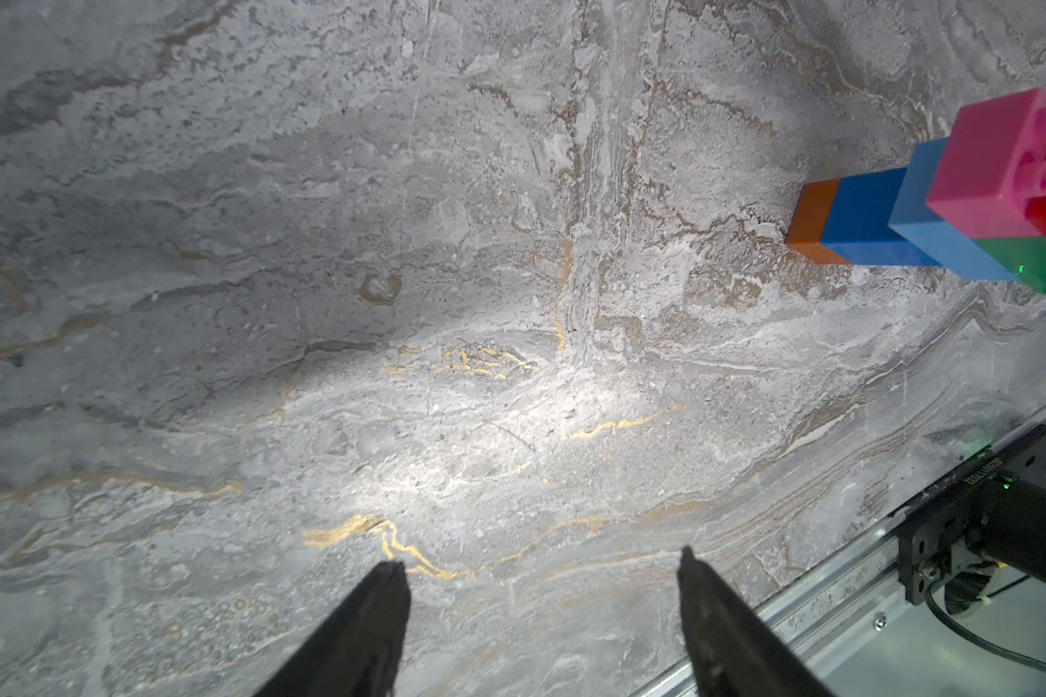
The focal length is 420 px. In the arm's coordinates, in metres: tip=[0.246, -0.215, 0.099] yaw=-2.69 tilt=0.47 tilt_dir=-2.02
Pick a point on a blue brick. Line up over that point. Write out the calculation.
Blue brick: pixel (857, 233)
Spot straight below the gripper: (466, 442)
Offset right in the image ≈ 0.172 m
Offset up in the image ≈ 0.082 m
Image right, in the arm's axes = (cos(yaw), sin(yaw)) = (cos(-2.69), sin(-2.69)) = (-0.900, -0.436)
Image up, in the arm's axes = (-sin(yaw), cos(yaw)) = (0.436, -0.900)
Move = offset right * image right + offset up * image up = 0.172 * (-0.900, -0.436) + 0.082 * (0.436, -0.900) = (-0.119, -0.149) m
New position = tip + move = (0.246, -0.215) + (-0.119, -0.149) = (0.127, -0.364) m
Distance to move = sqrt((-0.119)^2 + (-0.149)^2) = 0.191 m
Already lined up (within 0.02 m)? 0.191 >= 0.02, so no
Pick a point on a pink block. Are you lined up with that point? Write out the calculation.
Pink block: pixel (993, 171)
Spot straight below the gripper: (466, 442)
Offset right in the image ≈ 0.146 m
Offset up in the image ≈ 0.095 m
Image right, in the arm's axes = (cos(yaw), sin(yaw)) = (cos(-2.69), sin(-2.69)) = (-0.900, -0.436)
Image up, in the arm's axes = (-sin(yaw), cos(yaw)) = (0.436, -0.900)
Move = offset right * image right + offset up * image up = 0.146 * (-0.900, -0.436) + 0.095 * (0.436, -0.900) = (-0.090, -0.149) m
New position = tip + move = (0.246, -0.215) + (-0.090, -0.149) = (0.156, -0.364) m
Distance to move = sqrt((-0.090)^2 + (-0.149)^2) = 0.174 m
Lined up (within 0.02 m)? 0.174 >= 0.02, so no
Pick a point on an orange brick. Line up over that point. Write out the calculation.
Orange brick: pixel (815, 199)
Spot straight below the gripper: (466, 442)
Offset right in the image ≈ 0.176 m
Offset up in the image ≈ 0.100 m
Image right, in the arm's axes = (cos(yaw), sin(yaw)) = (cos(-2.69), sin(-2.69)) = (-0.900, -0.436)
Image up, in the arm's axes = (-sin(yaw), cos(yaw)) = (0.436, -0.900)
Move = offset right * image right + offset up * image up = 0.176 * (-0.900, -0.436) + 0.100 * (0.436, -0.900) = (-0.115, -0.167) m
New position = tip + move = (0.246, -0.215) + (-0.115, -0.167) = (0.131, -0.382) m
Distance to move = sqrt((-0.115)^2 + (-0.167)^2) = 0.203 m
Already lined up (within 0.02 m)? 0.203 >= 0.02, so no
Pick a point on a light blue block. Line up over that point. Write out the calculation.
Light blue block: pixel (915, 220)
Spot straight below the gripper: (466, 442)
Offset right in the image ≈ 0.155 m
Offset up in the image ≈ 0.084 m
Image right, in the arm's axes = (cos(yaw), sin(yaw)) = (cos(-2.69), sin(-2.69)) = (-0.900, -0.436)
Image up, in the arm's axes = (-sin(yaw), cos(yaw)) = (0.436, -0.900)
Move = offset right * image right + offset up * image up = 0.155 * (-0.900, -0.436) + 0.084 * (0.436, -0.900) = (-0.103, -0.143) m
New position = tip + move = (0.246, -0.215) + (-0.103, -0.143) = (0.143, -0.358) m
Distance to move = sqrt((-0.103)^2 + (-0.143)^2) = 0.176 m
Already lined up (within 0.02 m)? 0.176 >= 0.02, so no
